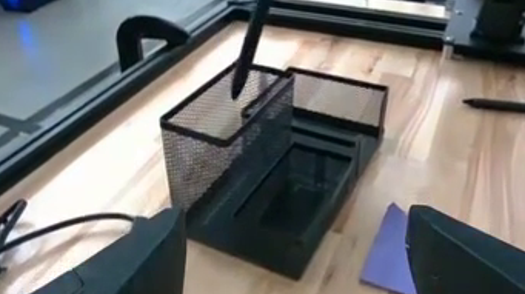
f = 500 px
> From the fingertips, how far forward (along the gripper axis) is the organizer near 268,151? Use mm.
281 mm.
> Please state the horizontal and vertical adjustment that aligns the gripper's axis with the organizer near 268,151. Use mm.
Left: 5 mm; down: 86 mm.
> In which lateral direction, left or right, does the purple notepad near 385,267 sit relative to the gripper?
Right.
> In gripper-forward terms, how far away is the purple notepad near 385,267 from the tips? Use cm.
20.8 cm.
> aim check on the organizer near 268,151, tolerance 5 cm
No.
